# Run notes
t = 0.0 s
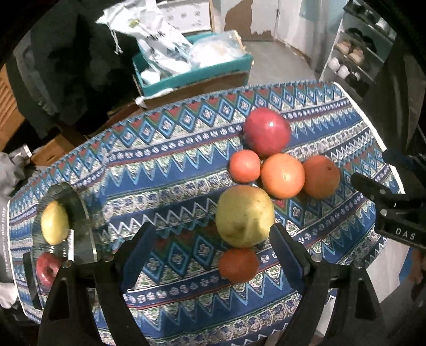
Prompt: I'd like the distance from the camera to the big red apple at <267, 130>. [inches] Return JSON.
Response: {"result_in": 7.8}

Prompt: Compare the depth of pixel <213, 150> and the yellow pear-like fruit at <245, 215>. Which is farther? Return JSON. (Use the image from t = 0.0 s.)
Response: {"result": "pixel <213, 150>"}

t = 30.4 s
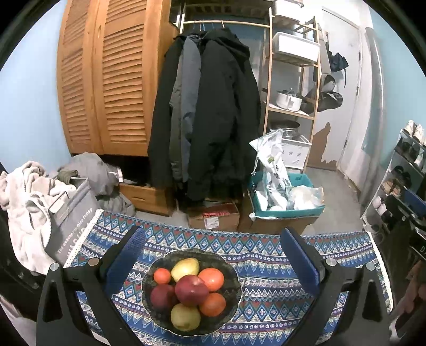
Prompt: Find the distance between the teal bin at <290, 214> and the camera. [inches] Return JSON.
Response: {"result_in": 24.4}

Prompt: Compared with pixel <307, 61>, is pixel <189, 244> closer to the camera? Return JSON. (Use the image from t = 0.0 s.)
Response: {"result": true}

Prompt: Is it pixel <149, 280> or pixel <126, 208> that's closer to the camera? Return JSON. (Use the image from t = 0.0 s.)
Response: {"result": "pixel <149, 280>"}

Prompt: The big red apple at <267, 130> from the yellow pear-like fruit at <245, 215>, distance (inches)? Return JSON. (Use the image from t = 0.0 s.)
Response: {"result_in": 4.6}

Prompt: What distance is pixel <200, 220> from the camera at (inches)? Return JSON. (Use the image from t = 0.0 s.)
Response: {"result_in": 8.3}

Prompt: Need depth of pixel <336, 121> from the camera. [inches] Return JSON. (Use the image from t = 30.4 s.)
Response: {"result_in": 52.6}

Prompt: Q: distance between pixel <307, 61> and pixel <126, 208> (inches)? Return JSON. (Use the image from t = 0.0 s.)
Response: {"result_in": 67.8}

